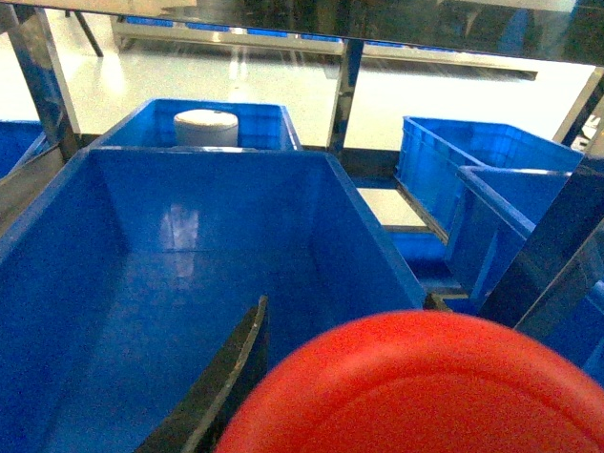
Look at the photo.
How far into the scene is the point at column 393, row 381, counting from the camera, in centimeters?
6.0 centimeters

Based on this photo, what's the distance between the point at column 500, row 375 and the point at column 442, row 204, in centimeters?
78.1 centimeters

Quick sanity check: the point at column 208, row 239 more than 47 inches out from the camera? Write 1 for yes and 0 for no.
0

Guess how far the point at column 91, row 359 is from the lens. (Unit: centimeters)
43.5 centimeters

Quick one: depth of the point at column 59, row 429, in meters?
0.365 meters

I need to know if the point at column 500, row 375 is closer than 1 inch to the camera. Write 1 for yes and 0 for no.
0

